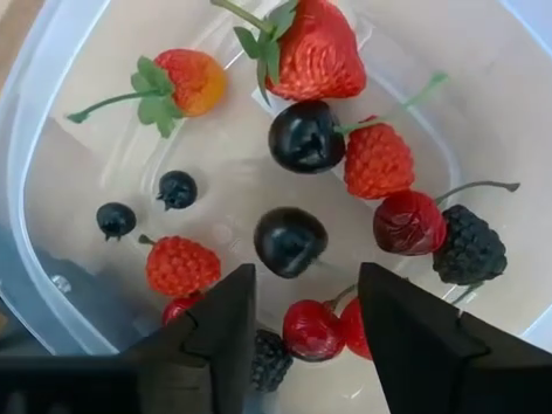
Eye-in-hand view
[request] how much the gripper must go left-right, up-down and front-back for touching the small fruit?
[reply] 0.1 cm left, 0.1 cm up, 2.8 cm forward.
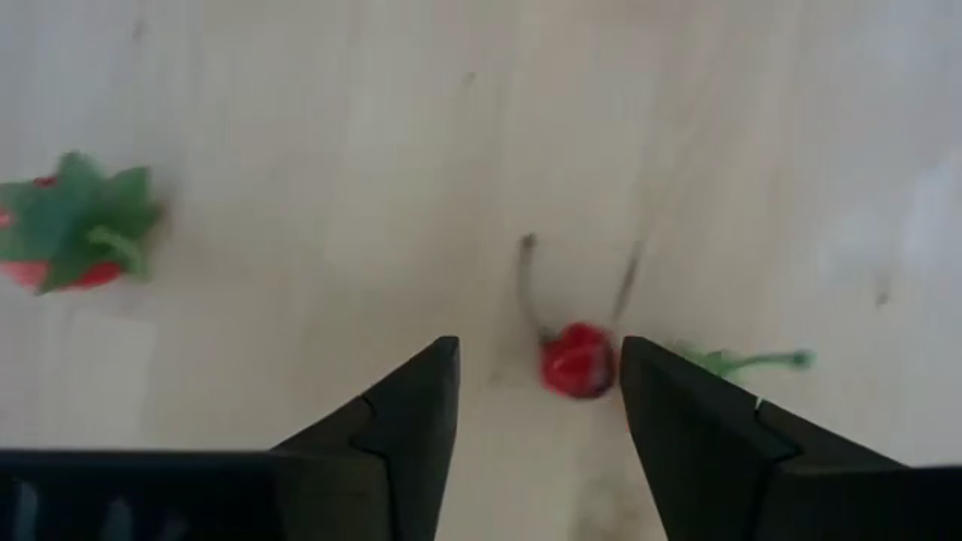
[request] how much the gripper must go left-right, up-down and front-back for touching the small red round cherry at 579,361?
[reply] 1.9 cm right, 2.1 cm down, 3.7 cm forward.
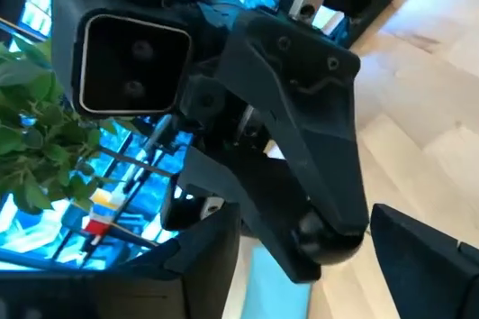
[request] how much the gripper must go left-right, up-down and front-back for touching the berry at 312,236?
[reply] 0.0 cm right, 0.1 cm down, 1.2 cm back.
